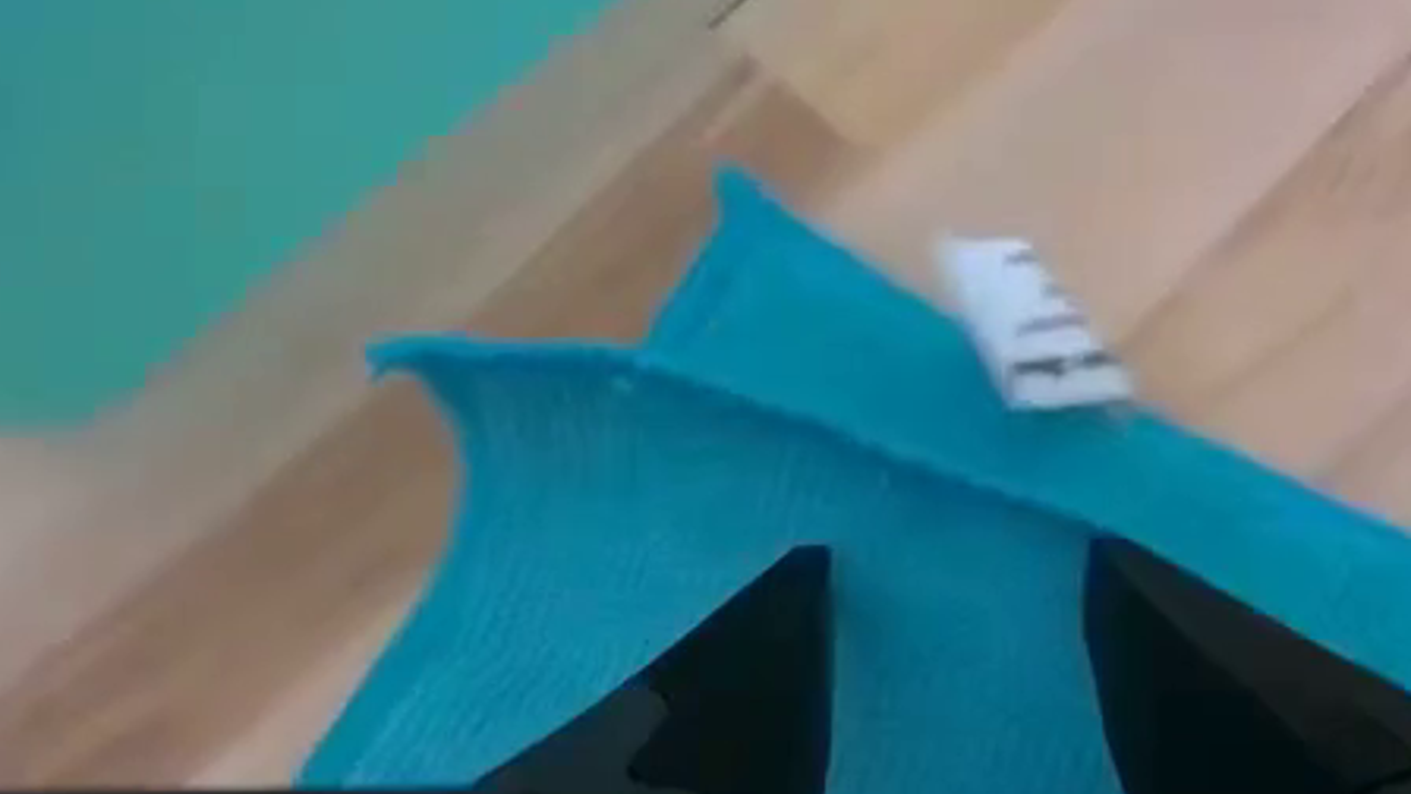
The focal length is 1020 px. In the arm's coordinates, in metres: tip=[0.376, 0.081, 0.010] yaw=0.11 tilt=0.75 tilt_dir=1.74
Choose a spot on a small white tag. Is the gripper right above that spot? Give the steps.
Small white tag: pixel (1056, 370)
Spot straight below the gripper: (949, 620)
Error right in the picture: about 0.016 m
Error up in the picture: about 0.031 m
Picture right, in the arm's axes = (cos(yaw), sin(yaw)) = (cos(0.11), sin(0.11)) = (0.994, 0.110)
Picture up, in the arm's axes = (-sin(yaw), cos(yaw)) = (-0.110, 0.994)
Move = error right * picture right + error up * picture up = 0.016 * (0.994, 0.110) + 0.031 * (-0.110, 0.994) = (0.012, 0.033) m
Target = tip + move = (0.376, 0.081) + (0.012, 0.033) = (0.388, 0.114) m
Distance to move = sqrt(0.012^2 + 0.033^2) = 0.035 m
Lined up (within 0.02 m)? 0.035 >= 0.02, so no
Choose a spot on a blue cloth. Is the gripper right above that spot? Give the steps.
Blue cloth: pixel (798, 420)
Spot straight below the gripper: (949, 620)
Error right in the picture: about -0.019 m
Error up in the picture: about 0.026 m
Picture right, in the arm's axes = (cos(yaw), sin(yaw)) = (cos(0.11), sin(0.11)) = (0.994, 0.110)
Picture up, in the arm's axes = (-sin(yaw), cos(yaw)) = (-0.110, 0.994)
Move = error right * picture right + error up * picture up = -0.019 * (0.994, 0.110) + 0.026 * (-0.110, 0.994) = (-0.022, 0.024) m
Target = tip + move = (0.376, 0.081) + (-0.022, 0.024) = (0.354, 0.105) m
Distance to move = sqrt((-0.022)^2 + 0.024^2) = 0.033 m
Lined up (within 0.02 m)? 0.033 >= 0.02, so no
